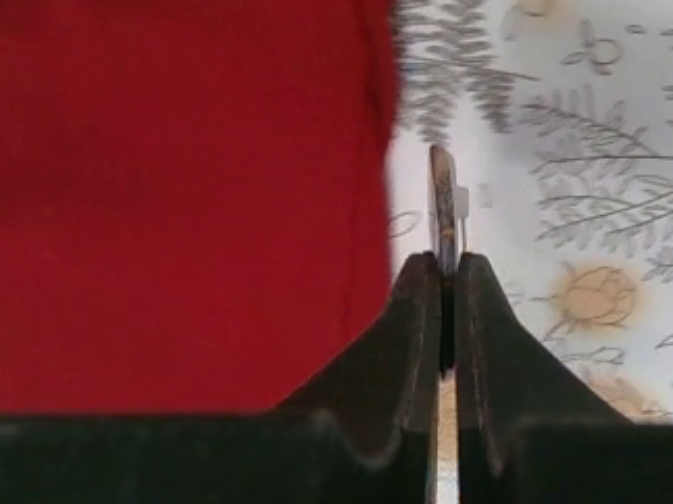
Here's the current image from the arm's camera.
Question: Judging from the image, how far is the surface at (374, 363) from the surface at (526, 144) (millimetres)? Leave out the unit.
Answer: 117

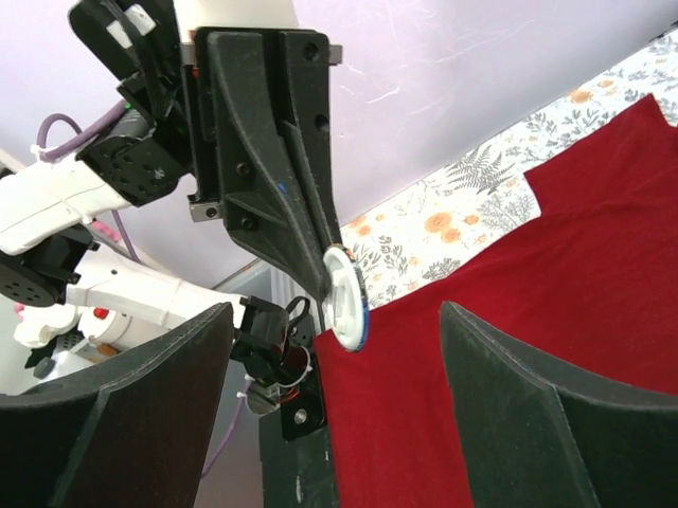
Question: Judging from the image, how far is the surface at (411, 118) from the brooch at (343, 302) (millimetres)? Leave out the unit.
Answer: 638

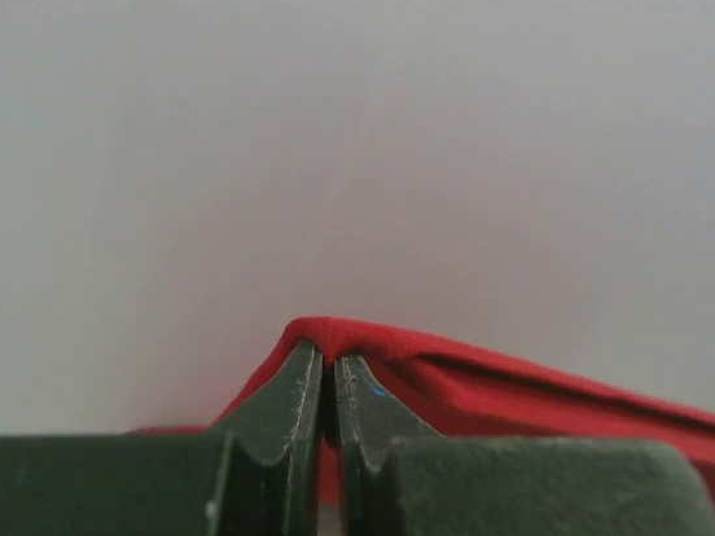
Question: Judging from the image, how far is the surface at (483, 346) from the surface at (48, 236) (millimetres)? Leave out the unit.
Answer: 467

